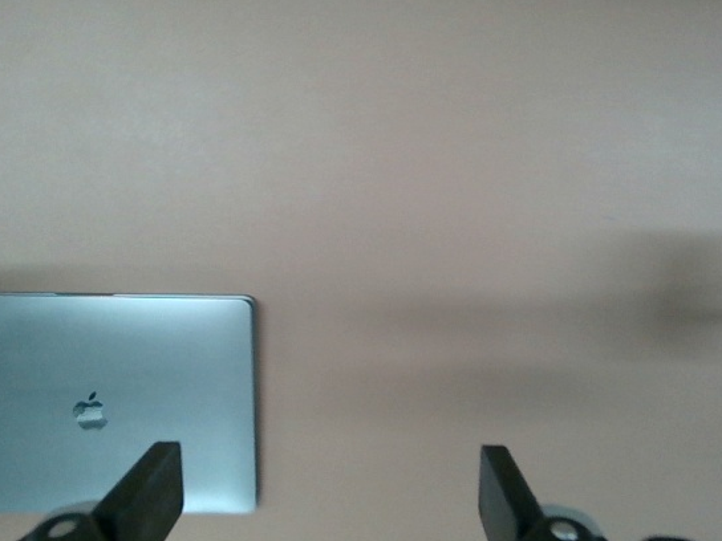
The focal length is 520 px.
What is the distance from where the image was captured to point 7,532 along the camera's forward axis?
50.3cm

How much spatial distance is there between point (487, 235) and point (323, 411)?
22.8 centimetres

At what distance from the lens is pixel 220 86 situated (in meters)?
0.452

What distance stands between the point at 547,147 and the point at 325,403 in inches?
12.38

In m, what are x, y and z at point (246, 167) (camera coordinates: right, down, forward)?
(-0.103, -0.092, 0.461)

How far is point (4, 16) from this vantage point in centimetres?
44.3

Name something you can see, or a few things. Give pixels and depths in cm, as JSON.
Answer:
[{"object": "laptop", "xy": [88, 401], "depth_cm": 48.0}]

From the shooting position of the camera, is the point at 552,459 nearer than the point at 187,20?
No

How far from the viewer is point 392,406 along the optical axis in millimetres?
492

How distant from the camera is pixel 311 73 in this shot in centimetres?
45.2

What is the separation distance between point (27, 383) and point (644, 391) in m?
0.586

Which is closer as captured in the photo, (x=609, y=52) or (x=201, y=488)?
(x=609, y=52)

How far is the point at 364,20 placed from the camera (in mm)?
447

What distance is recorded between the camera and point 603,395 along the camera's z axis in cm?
49.3

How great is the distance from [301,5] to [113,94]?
0.183 metres

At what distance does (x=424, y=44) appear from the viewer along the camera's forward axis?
0.450 meters

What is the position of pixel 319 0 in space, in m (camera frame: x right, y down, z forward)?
(-0.036, -0.235, 0.444)
